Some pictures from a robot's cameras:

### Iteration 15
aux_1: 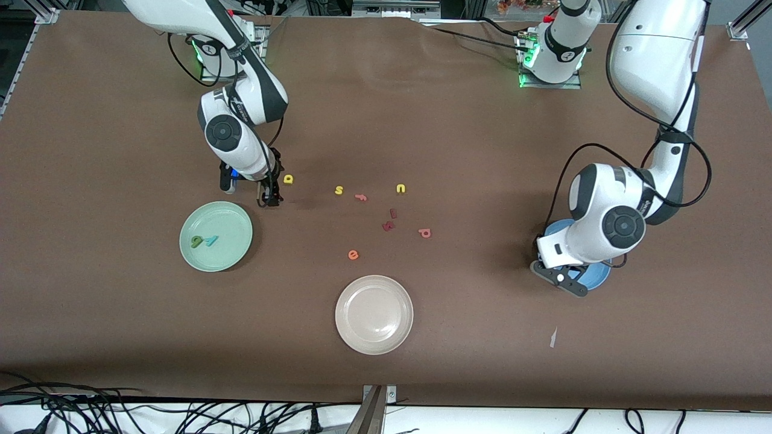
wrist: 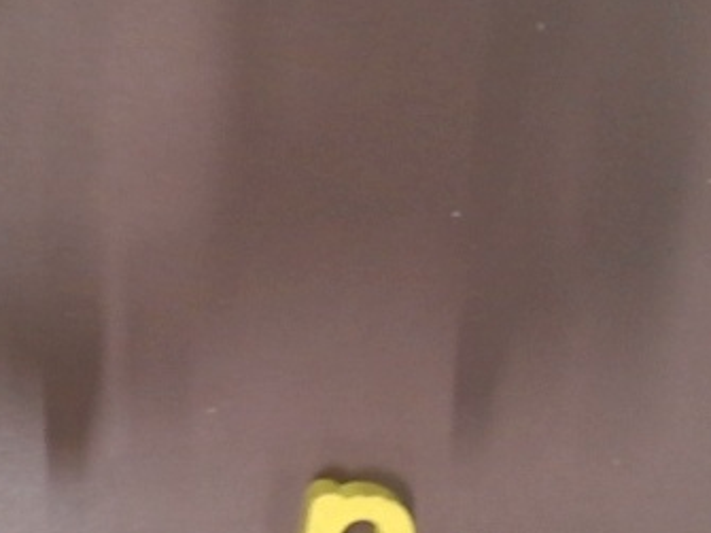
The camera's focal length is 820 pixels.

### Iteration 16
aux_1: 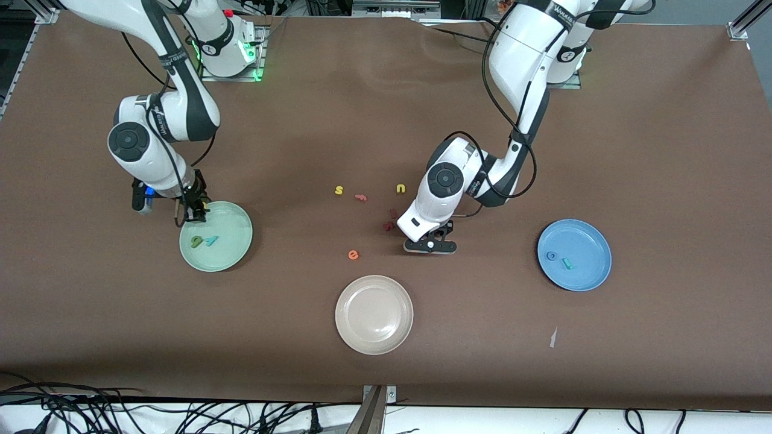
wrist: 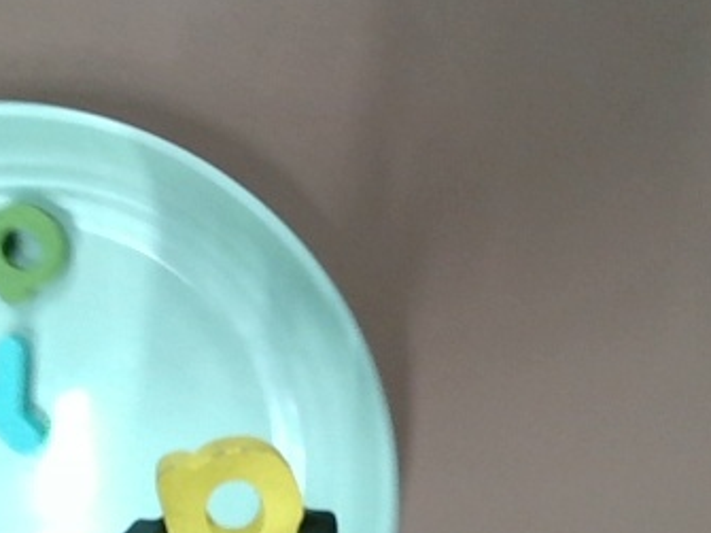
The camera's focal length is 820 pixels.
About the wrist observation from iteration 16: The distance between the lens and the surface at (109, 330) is twenty-two centimetres.
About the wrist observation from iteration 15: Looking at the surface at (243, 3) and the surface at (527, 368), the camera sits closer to the surface at (243, 3).
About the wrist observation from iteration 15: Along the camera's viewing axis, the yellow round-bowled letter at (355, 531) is nineteen centimetres out.
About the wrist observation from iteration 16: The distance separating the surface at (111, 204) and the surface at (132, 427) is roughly six centimetres.
